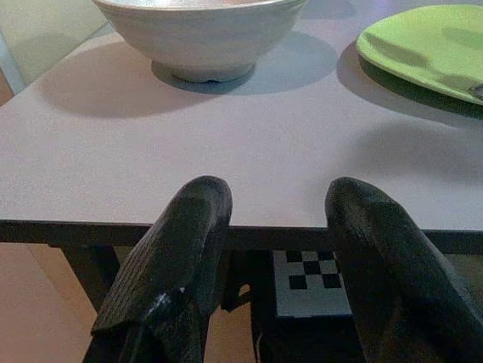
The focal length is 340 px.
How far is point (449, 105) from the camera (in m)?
0.245
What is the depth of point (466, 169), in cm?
19.3
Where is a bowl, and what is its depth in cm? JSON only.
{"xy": [200, 19], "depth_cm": 20.0}
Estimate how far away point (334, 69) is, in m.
0.302
